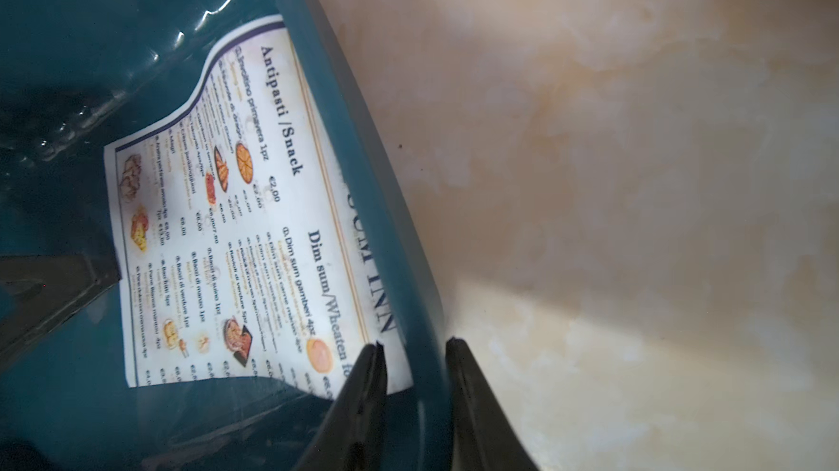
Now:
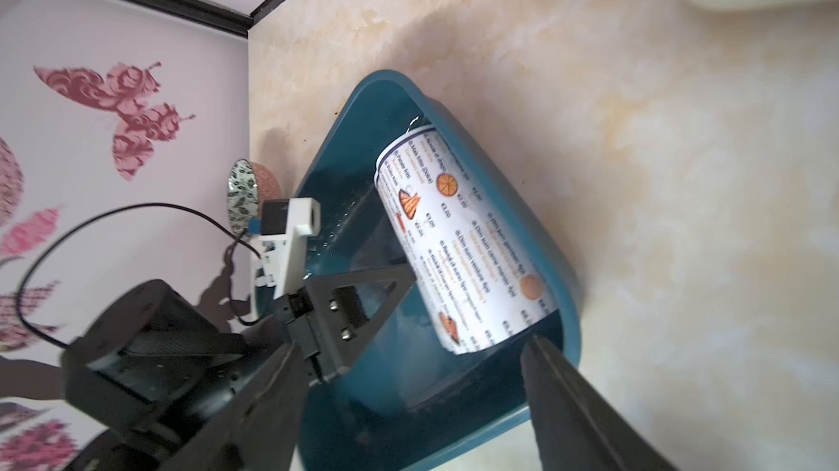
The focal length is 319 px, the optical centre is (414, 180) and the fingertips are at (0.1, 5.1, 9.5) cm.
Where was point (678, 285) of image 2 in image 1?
[573, 352]
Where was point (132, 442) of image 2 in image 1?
out of view
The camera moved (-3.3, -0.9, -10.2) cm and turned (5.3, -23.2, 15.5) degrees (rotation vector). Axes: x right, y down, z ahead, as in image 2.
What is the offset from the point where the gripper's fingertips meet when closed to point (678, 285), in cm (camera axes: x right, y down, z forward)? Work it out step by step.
Match in image 1: (573, 352)
Lens distortion: small
Corrected for the turn = (573, 352) rotated by (-5.3, 23.2, -15.5) degrees = (890, 383)
Shift in x = 890 - 678 = 212 px
Pixels from centre = 890 - 414 = 476 px
Depth = (focal length * move right - pixels from centre * move ahead) / shift = (319 * (-3.3) - 476 * (-10.2)) / 212 = (-1052.7 - (-4855.2)) / 212 = 3802.5 / 212 = 17.9 cm
Right of the camera ≈ 14.9 cm
Down from the camera ≈ 5.6 cm
From the fingertips = (right, down, depth) - fingertips = (14.9, 5.6, 17.9) - (0.1, 5.1, 9.5) = (14.8, 0.5, 8.4) cm
Between the fingers? no
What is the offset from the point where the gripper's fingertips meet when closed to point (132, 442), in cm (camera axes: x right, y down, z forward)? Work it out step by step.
Match in image 1: out of view, so can't triangulate
Depth by eye ≈ 19.4 cm
Right of the camera ≈ -17.1 cm
Down from the camera ≈ 15.0 cm
From the fingertips = (right, down, depth) - fingertips = (-17.1, 15.0, 19.4) - (0.1, 5.1, 9.5) = (-17.2, 9.9, 9.9) cm
Between the fingers? no
